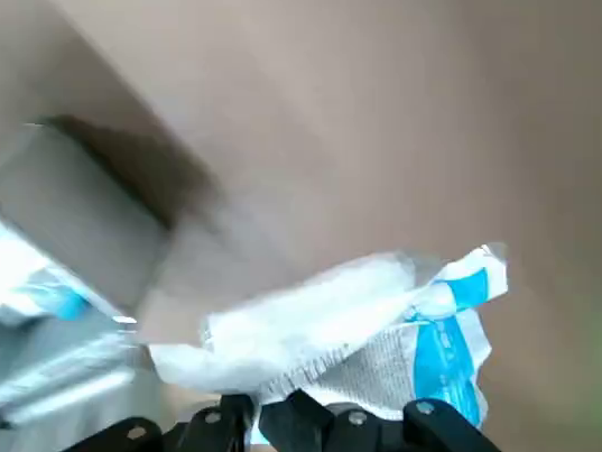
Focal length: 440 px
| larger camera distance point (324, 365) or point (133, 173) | point (133, 173) |
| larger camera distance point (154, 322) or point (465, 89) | point (154, 322) |
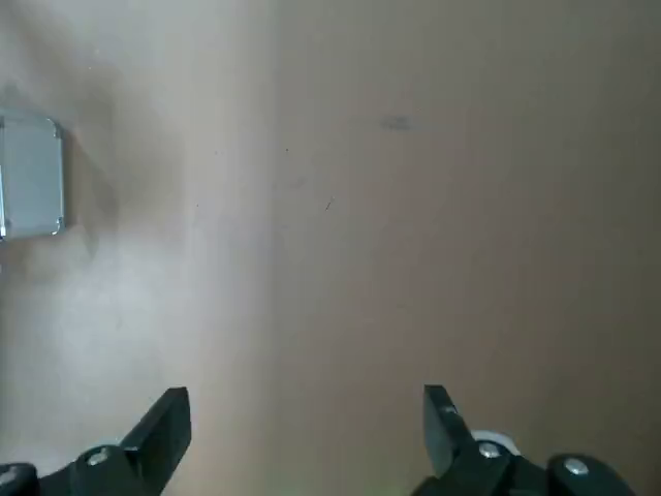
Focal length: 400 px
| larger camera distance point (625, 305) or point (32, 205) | point (625, 305) |
